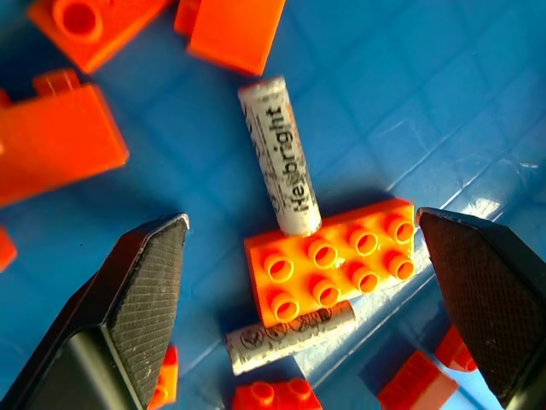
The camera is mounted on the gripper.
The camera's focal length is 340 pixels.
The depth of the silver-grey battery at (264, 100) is 3.4 in.
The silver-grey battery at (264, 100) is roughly 0.5 in across.
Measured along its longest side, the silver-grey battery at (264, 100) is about 1.8 in.
